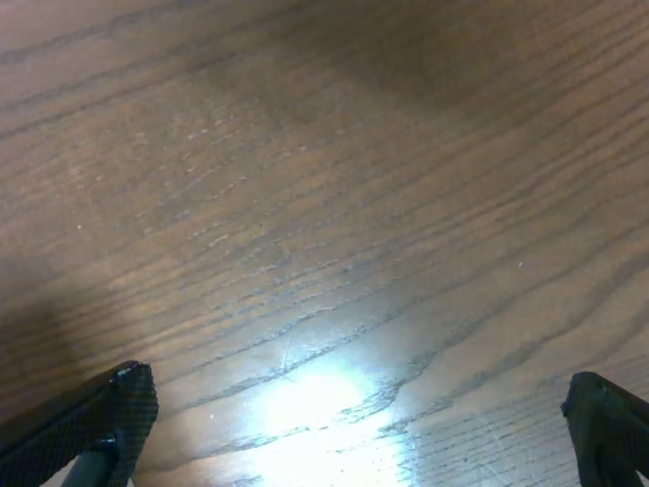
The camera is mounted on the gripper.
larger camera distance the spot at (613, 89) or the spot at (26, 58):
the spot at (26, 58)
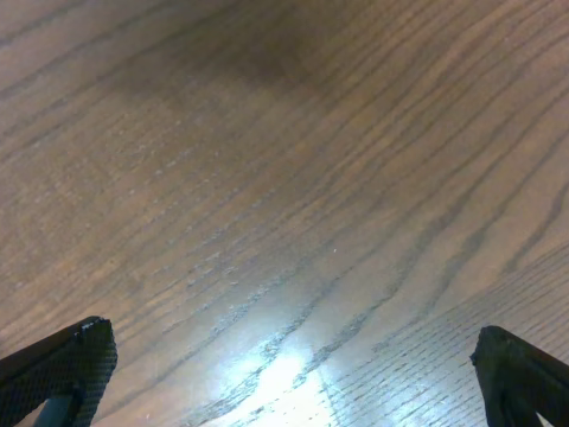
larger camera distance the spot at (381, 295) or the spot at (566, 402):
the spot at (381, 295)
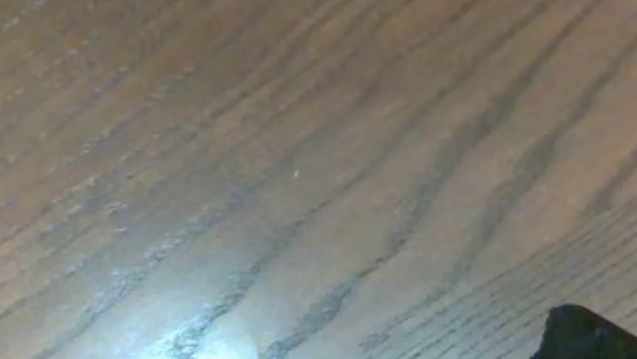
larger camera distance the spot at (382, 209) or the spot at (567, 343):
the spot at (382, 209)
